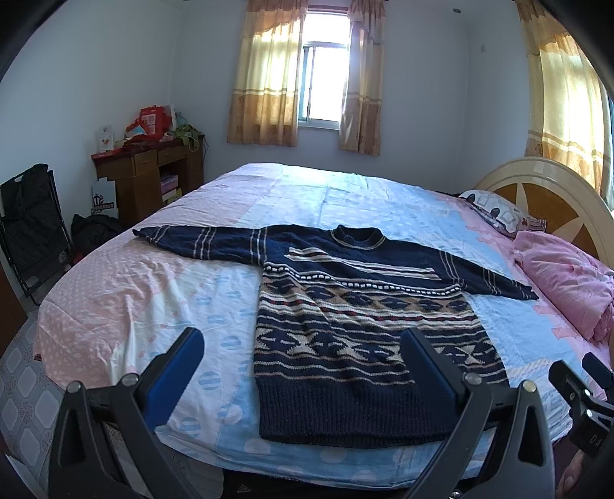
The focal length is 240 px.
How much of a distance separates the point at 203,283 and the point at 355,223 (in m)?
0.545

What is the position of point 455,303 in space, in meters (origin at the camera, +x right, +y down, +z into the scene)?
(0.343, 0.093, 0.429)

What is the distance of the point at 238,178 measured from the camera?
1.174m

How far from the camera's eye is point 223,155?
235.4cm

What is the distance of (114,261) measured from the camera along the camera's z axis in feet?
1.510

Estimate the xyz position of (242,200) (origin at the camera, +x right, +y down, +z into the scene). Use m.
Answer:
(-0.224, -0.232, 0.870)

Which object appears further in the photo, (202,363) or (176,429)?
(202,363)

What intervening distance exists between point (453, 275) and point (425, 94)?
224.0 centimetres

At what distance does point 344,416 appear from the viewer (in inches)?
8.95

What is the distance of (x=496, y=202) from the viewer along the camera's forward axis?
38.94 inches

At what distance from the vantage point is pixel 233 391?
25.8 centimetres

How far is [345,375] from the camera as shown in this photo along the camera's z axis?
0.279m

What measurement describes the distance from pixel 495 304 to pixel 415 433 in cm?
44.4

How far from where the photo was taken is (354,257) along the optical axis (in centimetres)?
57.2

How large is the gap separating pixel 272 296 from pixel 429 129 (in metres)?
2.431

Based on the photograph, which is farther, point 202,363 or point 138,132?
point 138,132

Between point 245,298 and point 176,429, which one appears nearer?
point 176,429

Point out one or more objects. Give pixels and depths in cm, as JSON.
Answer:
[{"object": "bed", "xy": [200, 307], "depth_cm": 38.4}, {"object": "patterned sweater", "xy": [360, 338], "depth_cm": 35.0}]
